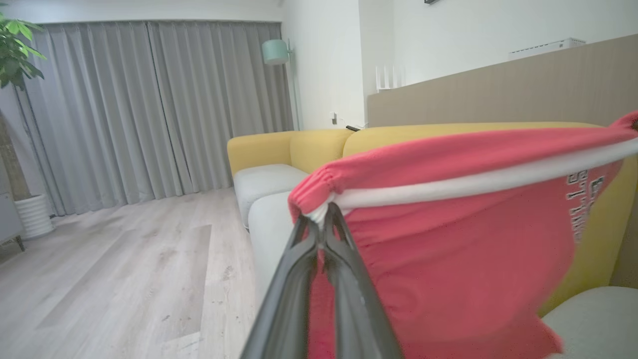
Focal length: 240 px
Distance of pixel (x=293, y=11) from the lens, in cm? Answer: 265.4 cm
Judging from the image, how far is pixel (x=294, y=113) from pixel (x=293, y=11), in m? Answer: 1.132 m
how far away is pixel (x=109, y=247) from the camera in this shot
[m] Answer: 1.739 m
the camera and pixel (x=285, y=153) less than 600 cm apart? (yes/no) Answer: Yes
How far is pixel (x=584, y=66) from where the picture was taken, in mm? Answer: 647 mm
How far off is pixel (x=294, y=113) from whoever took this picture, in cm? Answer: 327.6 cm
